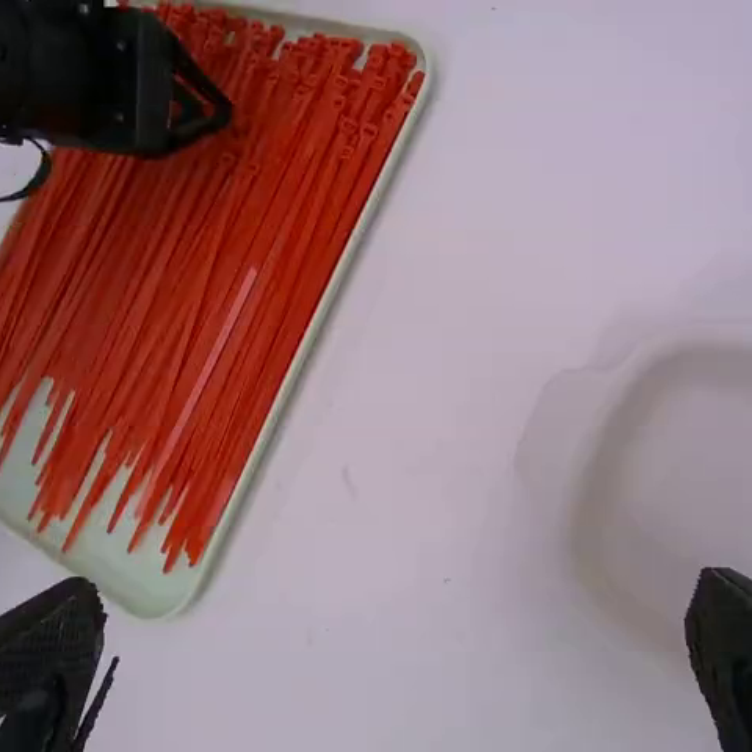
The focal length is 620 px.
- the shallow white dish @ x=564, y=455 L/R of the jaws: right
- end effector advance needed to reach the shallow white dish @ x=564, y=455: 0.150 meters
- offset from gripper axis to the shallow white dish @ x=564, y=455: right: 0.071 meters, down: 0.068 meters
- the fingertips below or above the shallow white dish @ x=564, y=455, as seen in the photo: below
